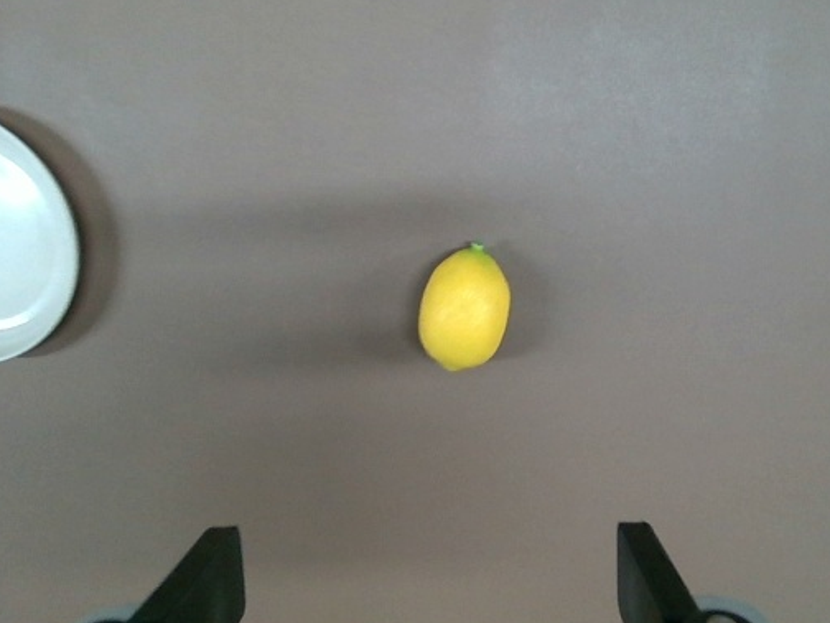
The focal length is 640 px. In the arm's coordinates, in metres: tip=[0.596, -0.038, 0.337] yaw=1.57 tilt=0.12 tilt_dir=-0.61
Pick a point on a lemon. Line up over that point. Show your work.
Lemon: at (463, 313)
Spot straight below the gripper: (480, 304)
Gap right in the image ≈ -0.012 m
Gap up in the image ≈ -0.006 m
Image right, in the arm's axes = (cos(yaw), sin(yaw)) = (cos(1.57), sin(1.57)) = (0.001, 1.000)
Image up, in the arm's axes = (-sin(yaw), cos(yaw)) = (-1.000, 0.001)
Move = gap right × image right + gap up × image up = -0.012 × (0.001, 1.000) + (-0.006) × (-1.000, 0.001) = (0.006, -0.012) m
Goal = tip + move = (0.596, -0.038) + (0.006, -0.012) = (0.602, -0.050) m
Distance to move = √(0.006² + (-0.012)²) = 0.013 m
Already lined up (within 0.02 m)? 0.013 < 0.02, so yes
